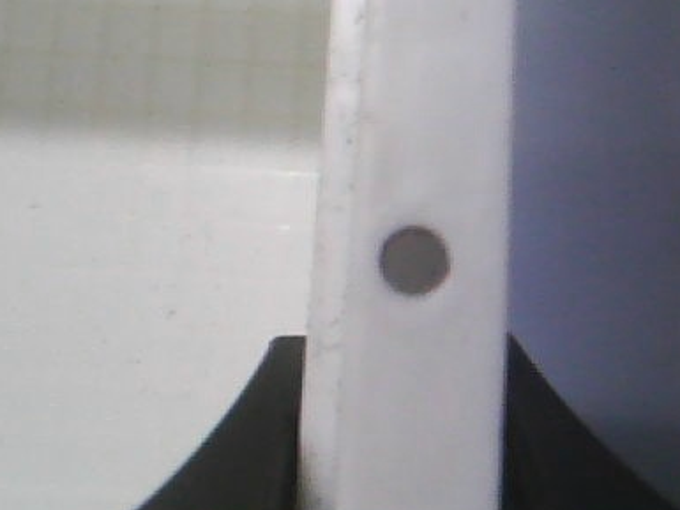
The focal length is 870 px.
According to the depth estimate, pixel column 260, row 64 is 31.4 centimetres from the camera.
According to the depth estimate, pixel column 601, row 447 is 9.2 centimetres from the camera.
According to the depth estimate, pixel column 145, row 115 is 31.7 centimetres from the camera.
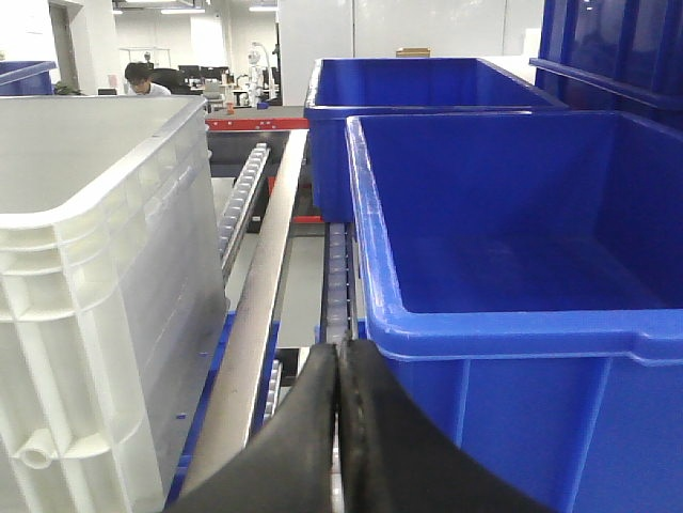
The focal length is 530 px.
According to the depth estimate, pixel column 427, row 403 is 25.6 centimetres from the camera.
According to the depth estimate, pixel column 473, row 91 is 106.6 centimetres from the camera.
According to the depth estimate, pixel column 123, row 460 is 30.1 centimetres from the camera.
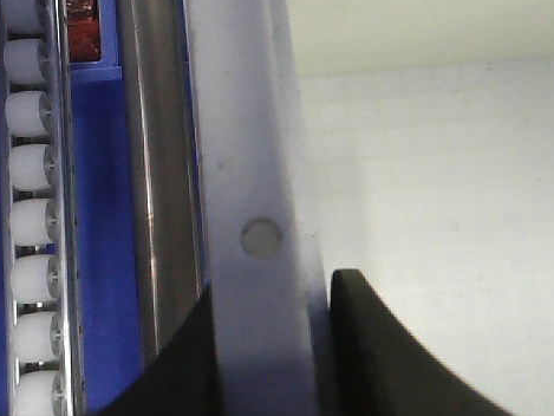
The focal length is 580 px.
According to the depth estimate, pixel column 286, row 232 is 9.1 centimetres from the camera.
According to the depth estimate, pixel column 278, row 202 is 9.1 centimetres from the camera.
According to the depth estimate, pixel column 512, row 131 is 33.1 centimetres from the camera.
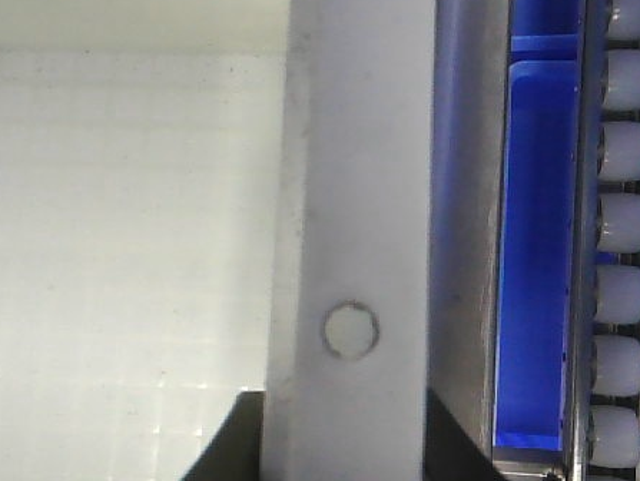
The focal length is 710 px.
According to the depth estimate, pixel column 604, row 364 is 35.7 centimetres from the camera.
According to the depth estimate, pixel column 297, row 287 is 8.4 centimetres from the camera.
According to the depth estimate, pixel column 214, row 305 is 31.4 centimetres from the camera.
